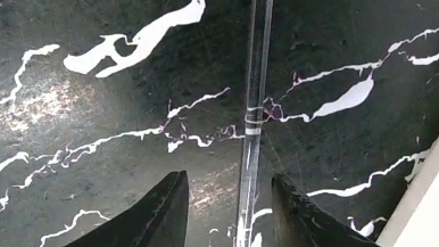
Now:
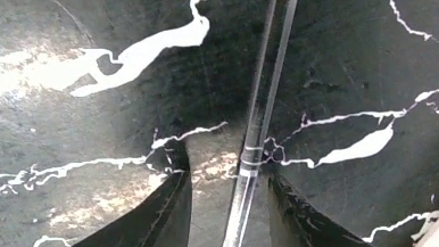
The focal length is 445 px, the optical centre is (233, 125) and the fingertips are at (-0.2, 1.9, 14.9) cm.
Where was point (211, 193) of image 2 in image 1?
[222, 152]
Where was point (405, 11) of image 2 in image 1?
out of view
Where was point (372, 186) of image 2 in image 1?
[363, 133]
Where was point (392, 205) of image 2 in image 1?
[384, 150]
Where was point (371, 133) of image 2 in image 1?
[355, 85]
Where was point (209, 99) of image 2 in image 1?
[212, 68]
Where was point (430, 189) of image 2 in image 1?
[414, 131]
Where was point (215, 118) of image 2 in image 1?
[219, 85]
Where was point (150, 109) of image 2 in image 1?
[163, 83]
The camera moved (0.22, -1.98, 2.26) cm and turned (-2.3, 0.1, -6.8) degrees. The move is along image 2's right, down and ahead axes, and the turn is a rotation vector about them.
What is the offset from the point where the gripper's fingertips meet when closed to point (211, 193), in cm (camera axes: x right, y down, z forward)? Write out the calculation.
Match in image 1: (222, 152)
Lens distortion: small
Without the rotation = (222, 152) rotated by (2.3, -0.1, 6.8) degrees = (219, 133)
Shift in y = 133 - 193 = -60 px
Pixels from centre = 133 - 125 = 8 px
Depth = (focal length · move down - pixels from centre · move ahead) / shift = (445 · (-1.98) - 8 · 2.26) / (-60) = (-881.1 - 18.08) / (-60) = -899.18 / (-60) = 15.0 cm
Right of the camera = (x - centre x) · depth / focal length = (211 - 233) · 15.0 / 445 = -0.7 cm
Down from the camera = (y - centre y) · depth / focal length = (193 - 125) · 15.0 / 445 = 2.3 cm
From the fingertips = (right, down, depth) - fingertips = (-0.7, 2.3, 15.0) - (-0.2, 1.9, 14.9) = (-0.5, 0.4, 0.1) cm
If I closed now, would that point be between the fingertips? yes
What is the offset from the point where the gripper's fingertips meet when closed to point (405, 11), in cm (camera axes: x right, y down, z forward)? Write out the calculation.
Match in image 1: out of view, so can't triangulate
Depth by eye ≈ 13.1 cm
Right of the camera = (x - centre x) · depth / focal length = (405 - 233) · 13.1 / 445 = 5.1 cm
Down from the camera = (y - centre y) · depth / focal length = (11 - 125) · 13.1 / 445 = -3.4 cm
From the fingertips = (right, down, depth) - fingertips = (5.1, -3.4, 13.1) - (-0.2, 1.9, 14.9) = (5.3, -5.3, -1.8) cm
If I closed now, would that point be between the fingertips? no
